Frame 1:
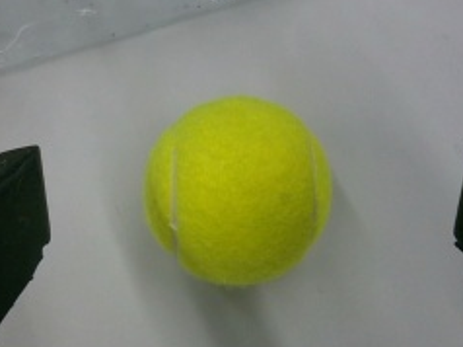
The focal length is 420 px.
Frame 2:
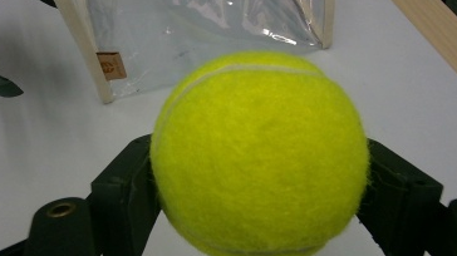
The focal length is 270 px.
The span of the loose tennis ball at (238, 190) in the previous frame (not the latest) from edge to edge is 2.3 inches.
